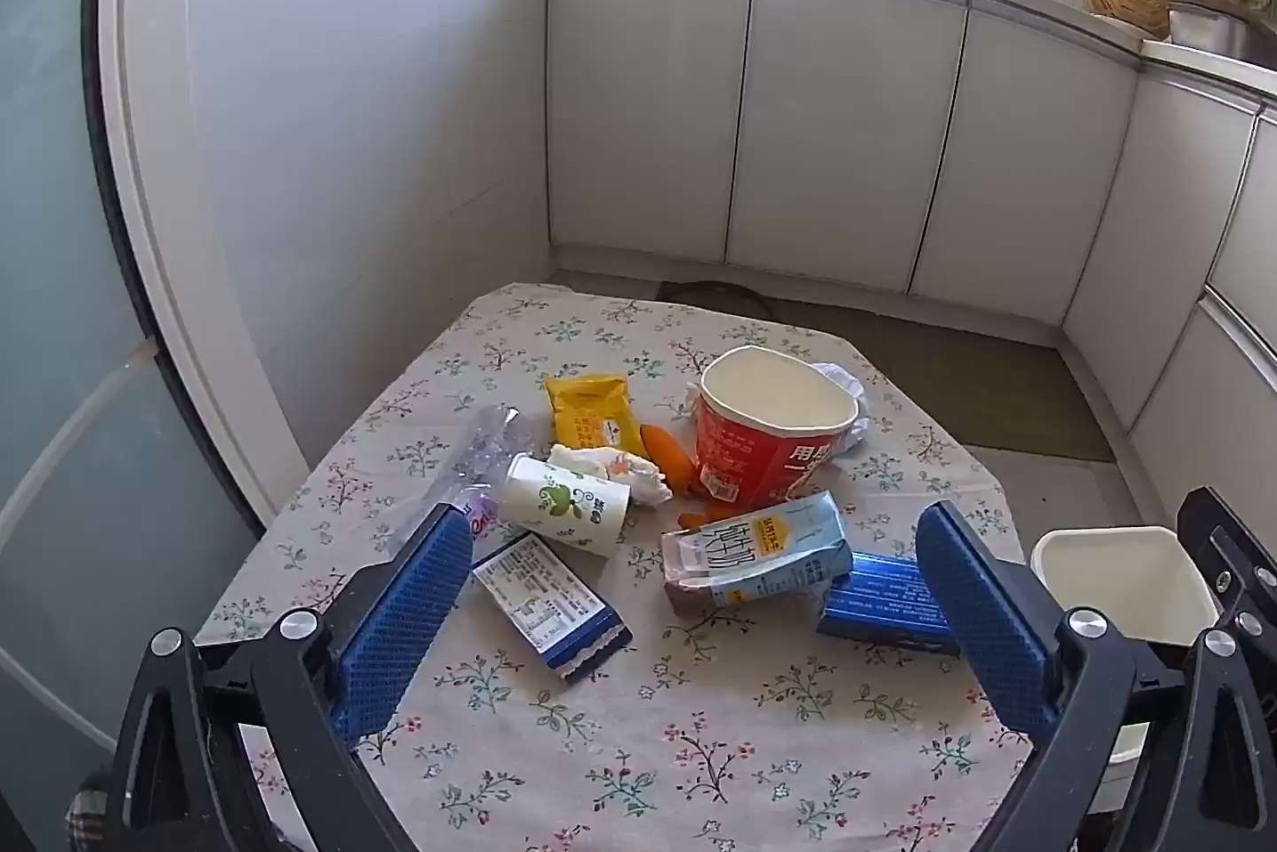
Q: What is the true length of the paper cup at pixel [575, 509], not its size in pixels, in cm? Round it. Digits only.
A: 8
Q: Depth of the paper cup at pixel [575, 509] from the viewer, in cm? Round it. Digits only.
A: 34
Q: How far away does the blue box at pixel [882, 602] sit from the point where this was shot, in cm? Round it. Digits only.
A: 31
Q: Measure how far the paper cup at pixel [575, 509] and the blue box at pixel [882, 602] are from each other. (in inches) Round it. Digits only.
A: 8
